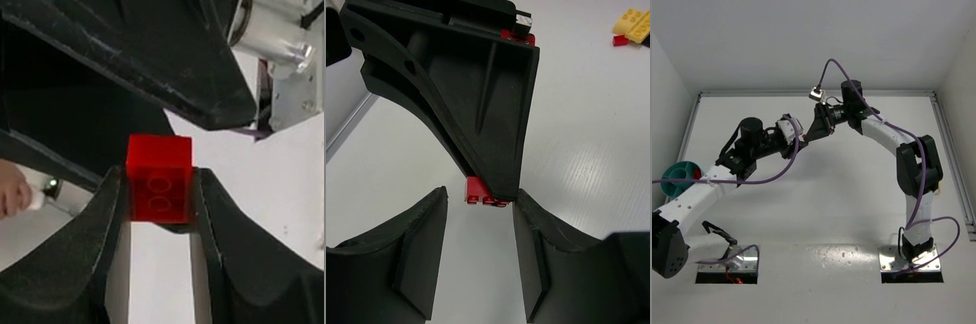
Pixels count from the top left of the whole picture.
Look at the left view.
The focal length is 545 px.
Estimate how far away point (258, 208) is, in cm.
58.0
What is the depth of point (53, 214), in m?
1.15
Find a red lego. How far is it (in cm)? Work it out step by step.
Pixel: (160, 167)
Edge pixels: (158, 224), (161, 135)
Span in pixels = sqrt((161 - 158)^2 + (224 - 135)^2) = 89 px
Physical span: about 2.2 cm
Depth = focal length * physical span / span in pixels = 545 * 2.2 / 89 = 13.5 cm
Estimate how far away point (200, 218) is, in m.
0.10
